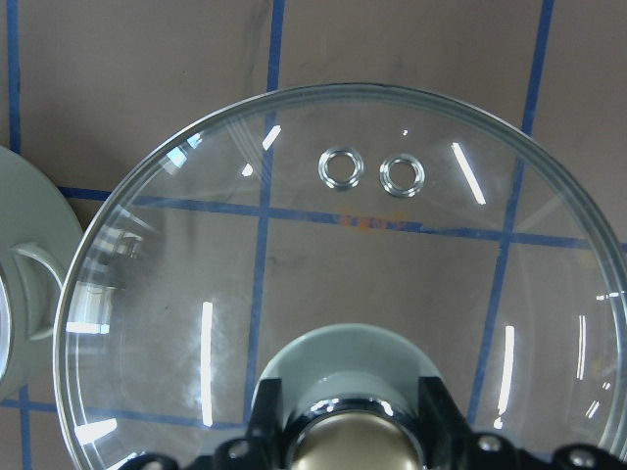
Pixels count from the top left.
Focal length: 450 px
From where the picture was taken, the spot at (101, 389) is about 20.1 cm away.
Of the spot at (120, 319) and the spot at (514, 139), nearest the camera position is the spot at (514, 139).
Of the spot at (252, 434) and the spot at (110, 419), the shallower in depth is the spot at (252, 434).
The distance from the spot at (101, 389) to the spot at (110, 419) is 1.5 cm.
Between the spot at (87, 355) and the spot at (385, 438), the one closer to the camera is the spot at (385, 438).
